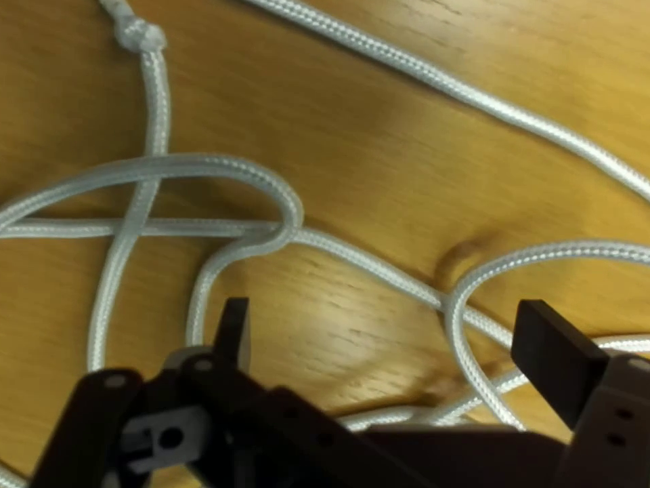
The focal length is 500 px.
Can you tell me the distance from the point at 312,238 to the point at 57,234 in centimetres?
8.6

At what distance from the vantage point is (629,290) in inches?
7.39

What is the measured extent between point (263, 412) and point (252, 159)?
0.092 meters

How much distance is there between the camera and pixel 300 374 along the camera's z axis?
0.189 m

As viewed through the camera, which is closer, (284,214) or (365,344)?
(284,214)

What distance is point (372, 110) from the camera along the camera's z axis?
0.521ft

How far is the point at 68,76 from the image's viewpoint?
148mm

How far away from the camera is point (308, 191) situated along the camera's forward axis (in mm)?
166

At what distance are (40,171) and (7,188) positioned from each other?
0.013m

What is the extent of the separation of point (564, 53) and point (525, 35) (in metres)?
0.014

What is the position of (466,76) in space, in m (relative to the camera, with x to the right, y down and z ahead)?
(0.043, -0.052, 0.158)

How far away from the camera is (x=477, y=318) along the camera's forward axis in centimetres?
18.4

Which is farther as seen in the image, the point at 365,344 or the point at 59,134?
the point at 365,344

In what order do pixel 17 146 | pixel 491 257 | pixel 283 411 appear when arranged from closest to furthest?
pixel 283 411 → pixel 17 146 → pixel 491 257

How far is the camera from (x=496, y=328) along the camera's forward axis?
0.186 m

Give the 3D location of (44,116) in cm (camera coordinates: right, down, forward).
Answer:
(-8.8, -4.0, 15.1)

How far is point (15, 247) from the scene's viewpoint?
0.534 ft

